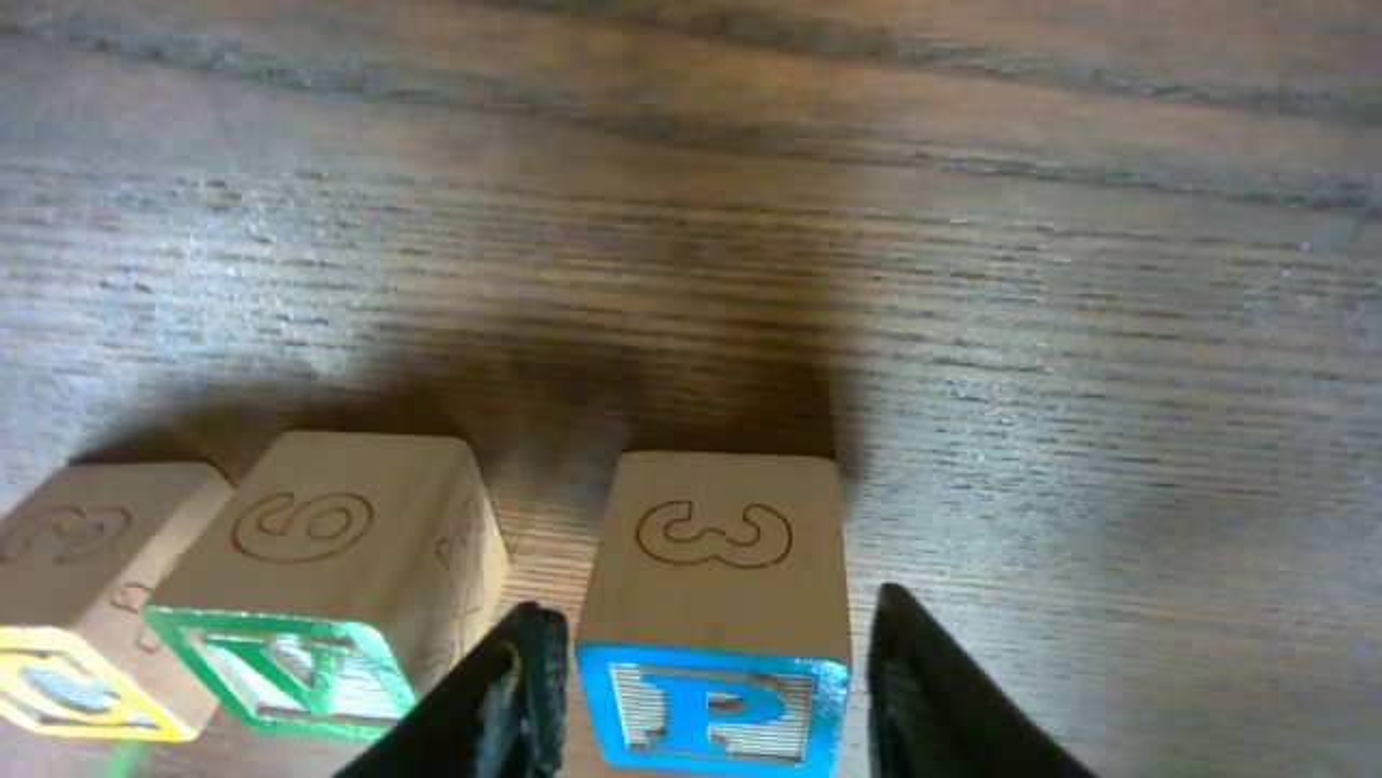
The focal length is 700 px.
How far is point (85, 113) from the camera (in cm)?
7.7
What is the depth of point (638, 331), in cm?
8.7
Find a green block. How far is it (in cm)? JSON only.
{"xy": [305, 673], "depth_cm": 8.6}
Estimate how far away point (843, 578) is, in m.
0.081
